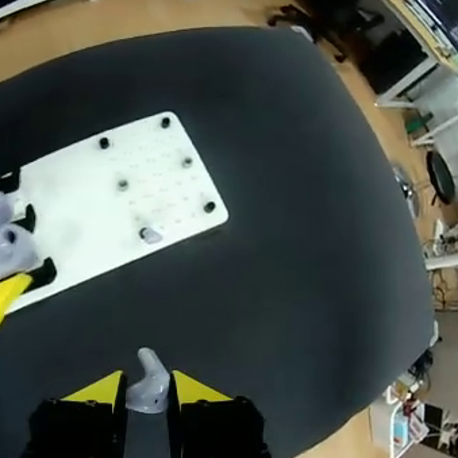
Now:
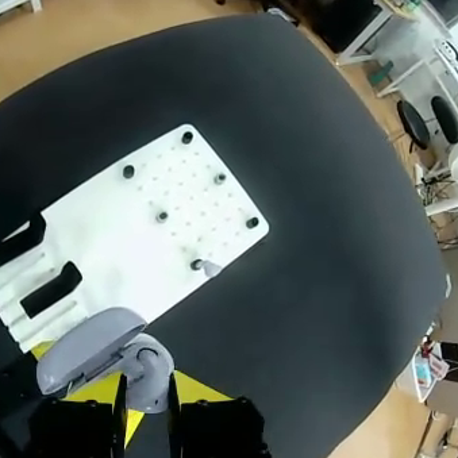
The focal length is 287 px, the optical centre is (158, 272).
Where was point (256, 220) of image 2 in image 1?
[213, 205]
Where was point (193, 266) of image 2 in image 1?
[141, 234]
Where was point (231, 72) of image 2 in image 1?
[230, 73]
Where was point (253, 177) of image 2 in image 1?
[222, 168]
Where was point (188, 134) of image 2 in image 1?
[166, 120]
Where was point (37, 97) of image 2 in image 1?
[49, 72]
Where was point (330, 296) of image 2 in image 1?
[285, 300]
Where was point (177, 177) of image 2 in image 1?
[148, 155]
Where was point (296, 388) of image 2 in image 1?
[230, 386]
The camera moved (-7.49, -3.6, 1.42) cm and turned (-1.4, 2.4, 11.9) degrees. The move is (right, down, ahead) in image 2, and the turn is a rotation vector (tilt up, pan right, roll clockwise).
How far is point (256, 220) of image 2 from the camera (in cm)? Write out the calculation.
Match in image 1: (213, 205)
Lens distortion: too large to triangulate
Depth: about 29.6 cm
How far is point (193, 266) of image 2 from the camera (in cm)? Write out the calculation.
Match in image 1: (141, 234)
Lens distortion: small
Without the rotation = (141, 234) rotated by (1.4, -2.4, -11.9) degrees = (121, 232)
Shift in x = 121 - 193 = -72 px
Pixels from centre = 121 - 158 = -37 px
Depth = (focal length * move right - pixels from centre * move ahead) / shift = (287 * (-7.49) - (-37) * 1.42) / (-72) = (-2149.63 - (-52.54)) / (-72) = -2097.09 / (-72) = 29.1 cm
